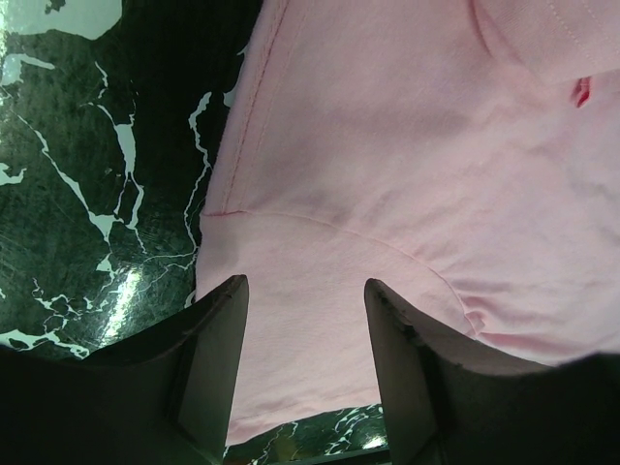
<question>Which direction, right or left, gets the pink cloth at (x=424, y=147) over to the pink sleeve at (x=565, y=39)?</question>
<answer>right</answer>
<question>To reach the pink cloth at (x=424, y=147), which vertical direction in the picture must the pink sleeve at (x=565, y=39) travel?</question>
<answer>down</answer>
